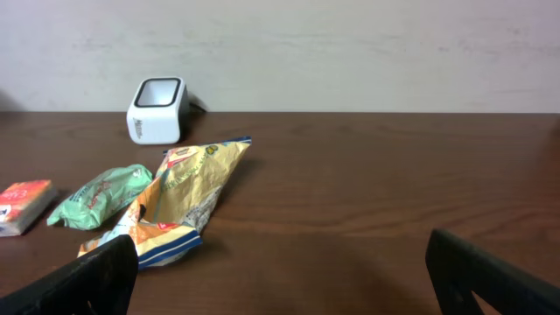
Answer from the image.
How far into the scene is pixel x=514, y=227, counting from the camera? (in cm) around 31.1 cm
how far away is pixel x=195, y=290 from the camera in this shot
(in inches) around 10.2 in
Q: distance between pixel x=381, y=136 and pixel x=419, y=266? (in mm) around 271 mm
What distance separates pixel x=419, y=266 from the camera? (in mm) around 274 mm
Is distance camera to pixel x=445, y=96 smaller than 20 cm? no
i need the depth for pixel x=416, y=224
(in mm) around 321 mm
